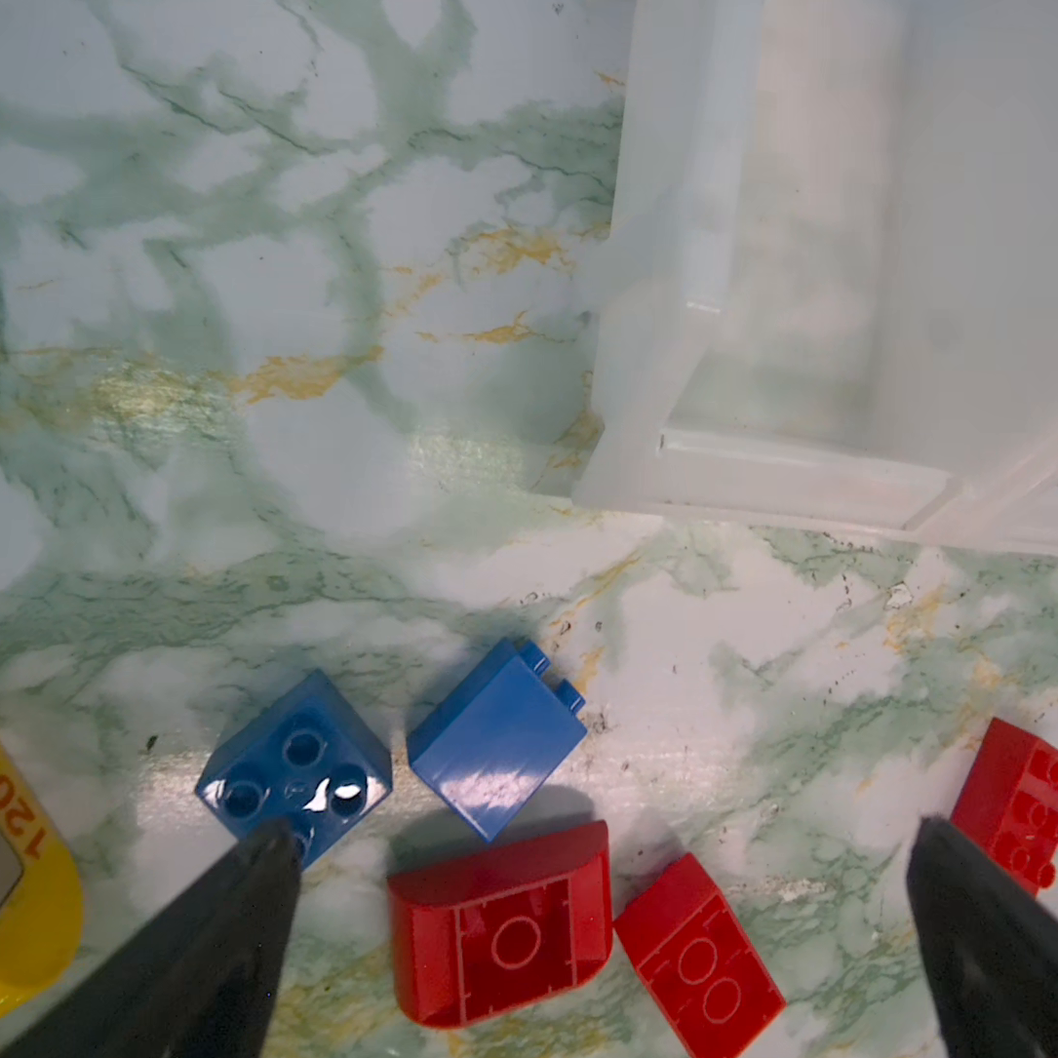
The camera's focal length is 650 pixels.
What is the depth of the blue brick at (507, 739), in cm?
17.9
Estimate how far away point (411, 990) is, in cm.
17.2
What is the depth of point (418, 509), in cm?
18.3
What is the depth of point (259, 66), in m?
0.17
